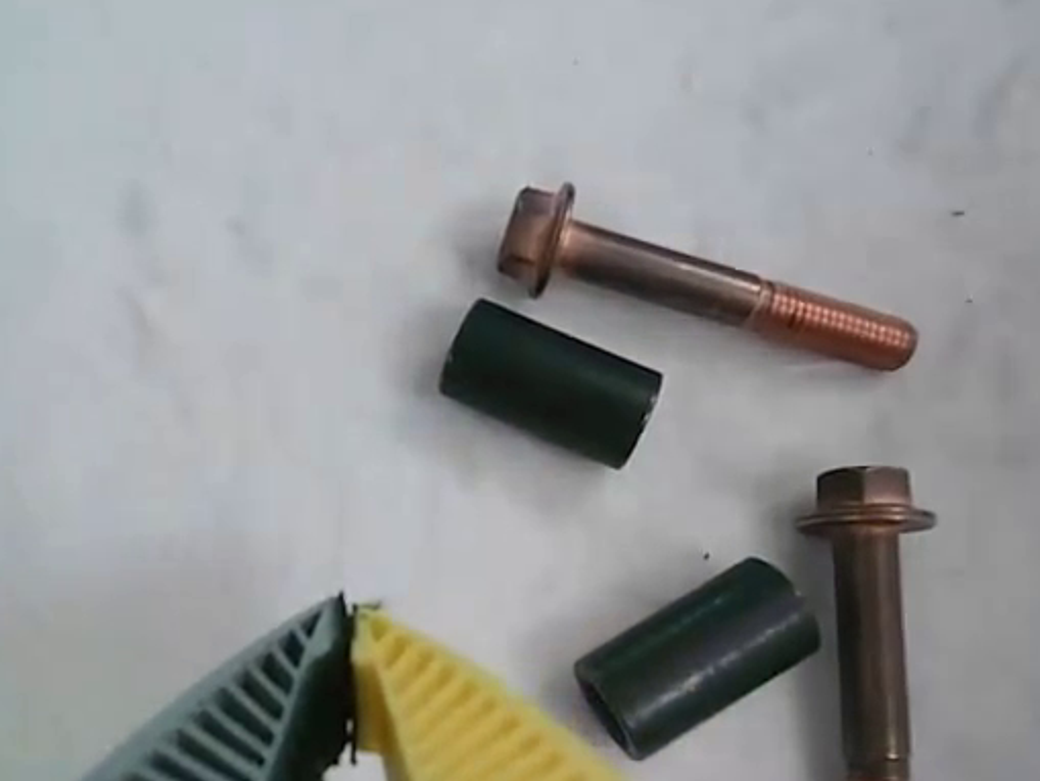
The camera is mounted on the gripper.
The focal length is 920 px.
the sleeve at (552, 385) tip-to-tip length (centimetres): 3.5
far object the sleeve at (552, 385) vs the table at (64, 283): table
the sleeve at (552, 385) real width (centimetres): 1.7
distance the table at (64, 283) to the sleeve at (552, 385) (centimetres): 9.6
